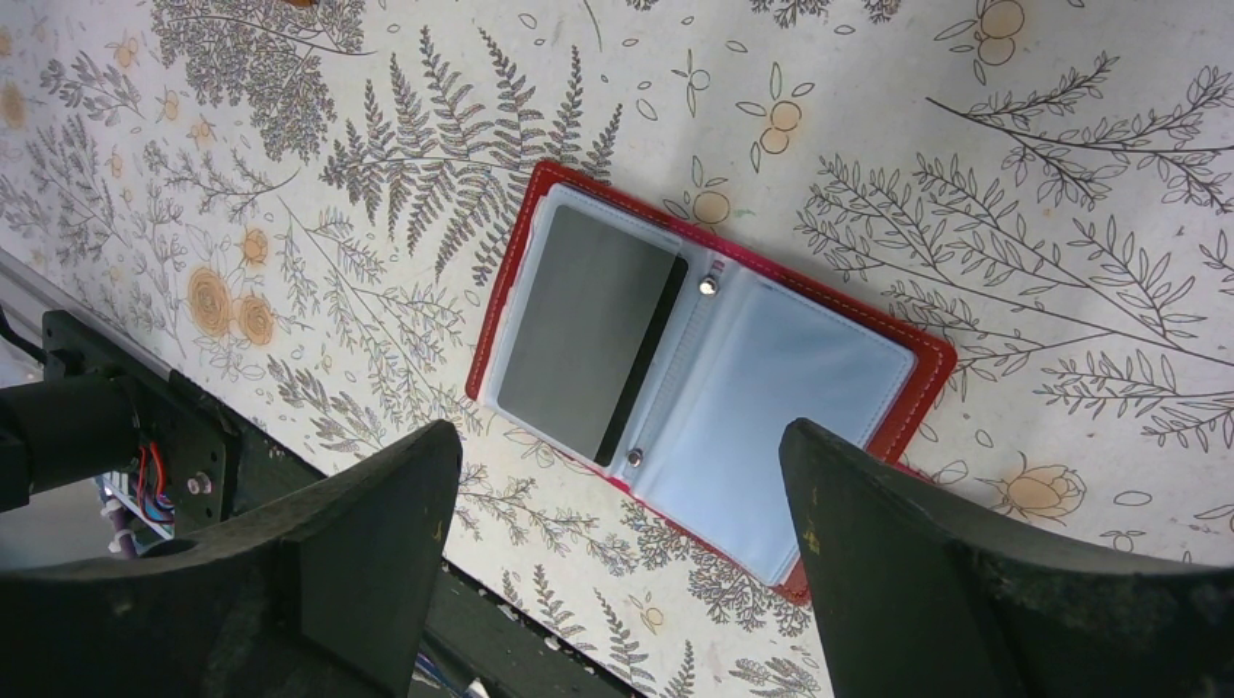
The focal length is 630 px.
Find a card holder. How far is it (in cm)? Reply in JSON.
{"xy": [661, 348], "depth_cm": 22.3}
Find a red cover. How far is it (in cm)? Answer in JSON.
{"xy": [936, 355], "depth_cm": 18.7}
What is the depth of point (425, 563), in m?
0.12
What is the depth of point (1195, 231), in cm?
15.9
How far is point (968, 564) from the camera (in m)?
0.07
